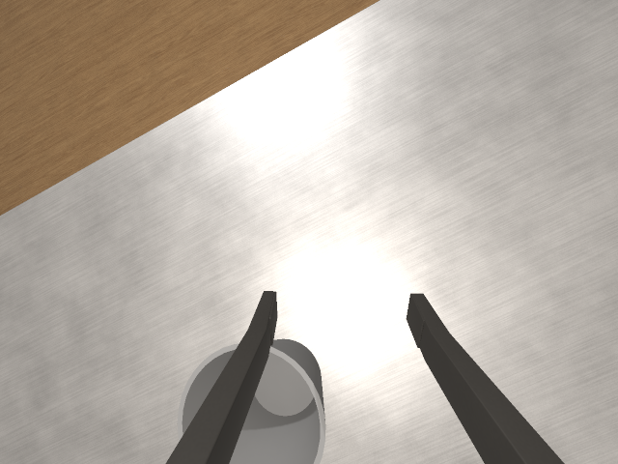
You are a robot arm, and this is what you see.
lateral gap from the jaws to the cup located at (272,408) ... Left: 1.8 in.
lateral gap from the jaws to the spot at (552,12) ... Right: 7.3 in.
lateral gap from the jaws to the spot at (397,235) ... Right: 2.2 in.
